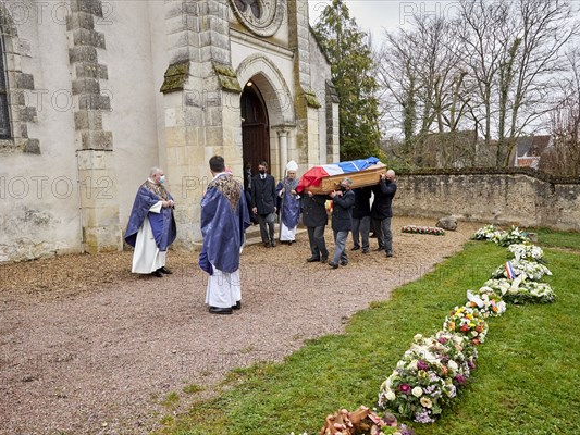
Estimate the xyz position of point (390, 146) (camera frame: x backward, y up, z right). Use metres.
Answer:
(-27.98, 4.80, 6.73)

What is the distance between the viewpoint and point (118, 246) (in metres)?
8.88

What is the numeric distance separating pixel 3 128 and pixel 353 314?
7148 millimetres

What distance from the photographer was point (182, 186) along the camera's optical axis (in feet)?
29.4

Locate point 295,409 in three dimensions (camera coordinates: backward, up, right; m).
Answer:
(-3.01, -1.39, 0.04)

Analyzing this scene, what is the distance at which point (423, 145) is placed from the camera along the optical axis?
77.6 ft

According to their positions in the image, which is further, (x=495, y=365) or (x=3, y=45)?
(x=3, y=45)

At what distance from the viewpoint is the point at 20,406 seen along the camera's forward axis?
3.08 meters

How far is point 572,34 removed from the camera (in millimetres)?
18676

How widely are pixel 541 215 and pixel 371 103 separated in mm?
8777

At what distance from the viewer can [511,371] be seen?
143 inches

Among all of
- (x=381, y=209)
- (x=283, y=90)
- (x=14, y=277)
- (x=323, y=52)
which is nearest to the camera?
(x=14, y=277)

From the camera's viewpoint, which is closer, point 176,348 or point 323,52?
point 176,348

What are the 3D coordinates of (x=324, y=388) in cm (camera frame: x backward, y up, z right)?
(-328, -135, 27)

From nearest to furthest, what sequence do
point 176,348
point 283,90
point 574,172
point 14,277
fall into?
point 176,348 → point 14,277 → point 283,90 → point 574,172

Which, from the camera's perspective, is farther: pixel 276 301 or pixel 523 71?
pixel 523 71

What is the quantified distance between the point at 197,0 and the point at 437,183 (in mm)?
9929

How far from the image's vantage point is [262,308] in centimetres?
537

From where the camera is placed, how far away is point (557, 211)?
12549 mm

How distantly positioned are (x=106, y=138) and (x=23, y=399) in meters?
6.41

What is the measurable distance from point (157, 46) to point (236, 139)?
273 cm

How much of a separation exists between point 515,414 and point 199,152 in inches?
291

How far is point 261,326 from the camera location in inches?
184
